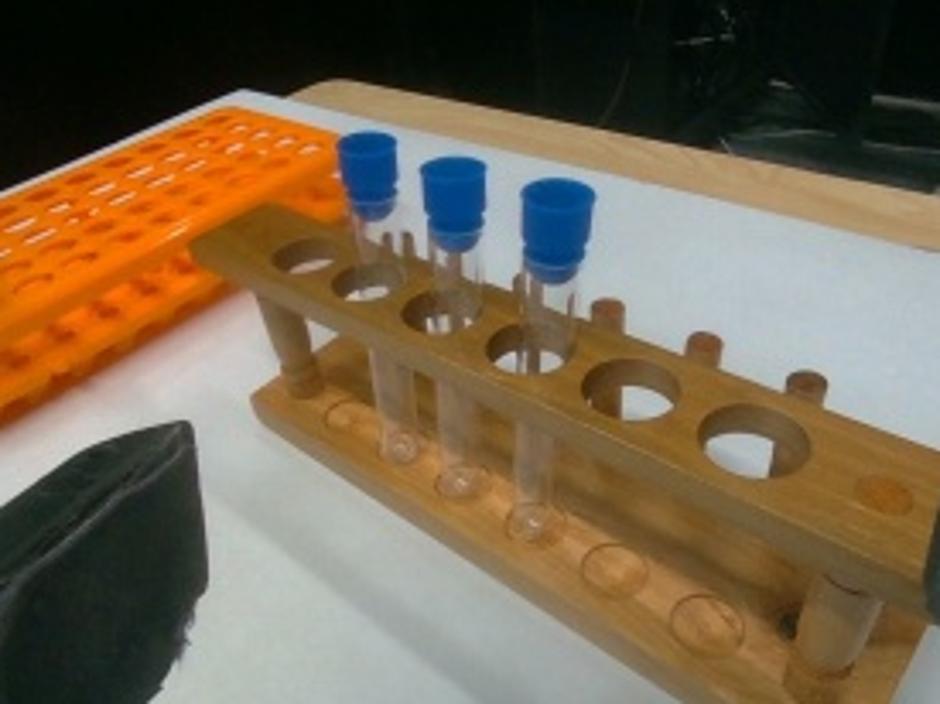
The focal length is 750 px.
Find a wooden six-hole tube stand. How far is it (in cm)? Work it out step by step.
Pixel: (733, 575)
Opposite edges: (257, 213), (914, 644)
Size in pixels = √((914 − 257)² + (644 − 213)²) = 786 px
Physical size ≈ 24.0 cm
Depth = focal length × physical size ÷ size in pixels = 750 × 24.0 ÷ 786 = 22.9 cm
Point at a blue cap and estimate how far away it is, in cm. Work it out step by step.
Pixel: (555, 196)
Opposite edges: (558, 179), (558, 281)
Size in pixels = 281 − 179 = 102 px
Physical size ≈ 2.3 cm
Depth = focal length × physical size ÷ size in pixels = 750 × 2.3 ÷ 102 = 16.9 cm
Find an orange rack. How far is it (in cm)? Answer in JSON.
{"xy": [59, 271], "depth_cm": 32.8}
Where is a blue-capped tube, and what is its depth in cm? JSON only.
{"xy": [364, 148], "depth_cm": 19.4}
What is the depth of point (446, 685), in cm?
21.4
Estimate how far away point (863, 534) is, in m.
0.14
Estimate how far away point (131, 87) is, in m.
1.16
